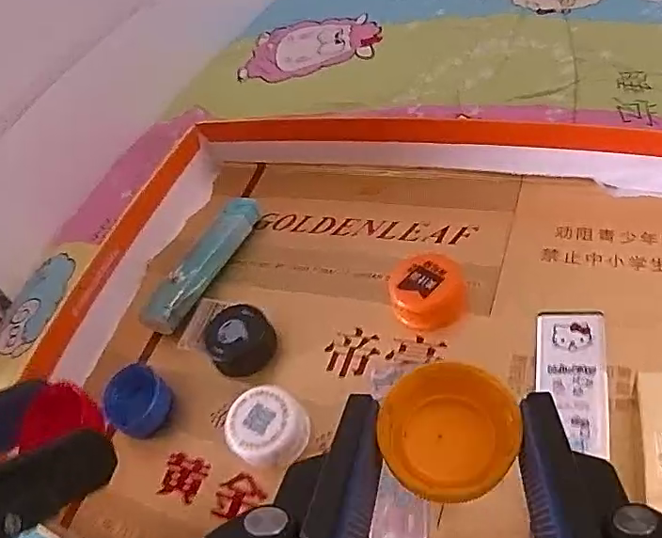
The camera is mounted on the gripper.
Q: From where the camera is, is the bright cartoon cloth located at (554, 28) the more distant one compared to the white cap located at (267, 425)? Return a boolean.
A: true
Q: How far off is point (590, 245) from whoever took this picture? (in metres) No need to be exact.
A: Estimated at 0.23 metres.
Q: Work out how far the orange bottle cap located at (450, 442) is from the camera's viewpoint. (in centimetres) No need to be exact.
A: Around 11 centimetres.
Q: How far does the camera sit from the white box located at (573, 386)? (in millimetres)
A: Its depth is about 176 millimetres.
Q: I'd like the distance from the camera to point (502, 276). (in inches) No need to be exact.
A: That's 9 inches.
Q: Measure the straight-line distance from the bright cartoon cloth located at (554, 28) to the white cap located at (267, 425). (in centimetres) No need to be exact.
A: The distance is about 33 centimetres.
